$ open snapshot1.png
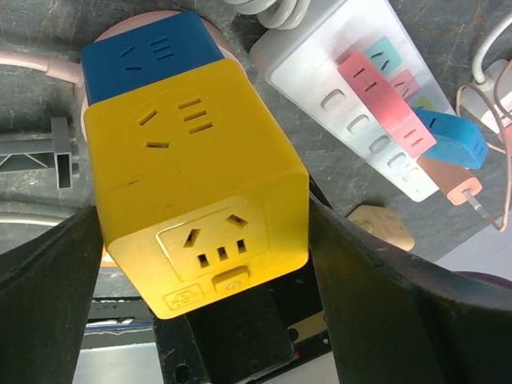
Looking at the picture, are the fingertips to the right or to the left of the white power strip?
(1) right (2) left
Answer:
2
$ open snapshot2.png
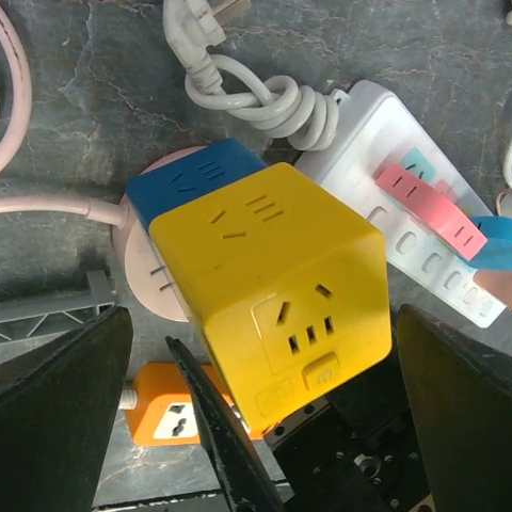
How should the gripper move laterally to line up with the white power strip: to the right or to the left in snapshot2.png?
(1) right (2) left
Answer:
1
